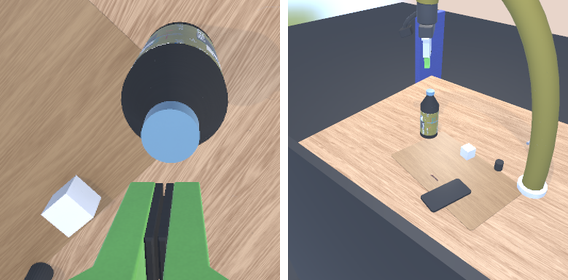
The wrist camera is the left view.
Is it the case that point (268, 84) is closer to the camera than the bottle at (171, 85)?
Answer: No.
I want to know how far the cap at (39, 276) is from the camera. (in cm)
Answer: It's about 47.0cm away.
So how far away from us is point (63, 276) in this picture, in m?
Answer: Approximately 0.497m.
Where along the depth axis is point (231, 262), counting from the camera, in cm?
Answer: It's about 46.2cm away.
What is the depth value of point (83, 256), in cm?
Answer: 48.1cm or so.
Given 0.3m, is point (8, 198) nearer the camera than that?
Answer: No.
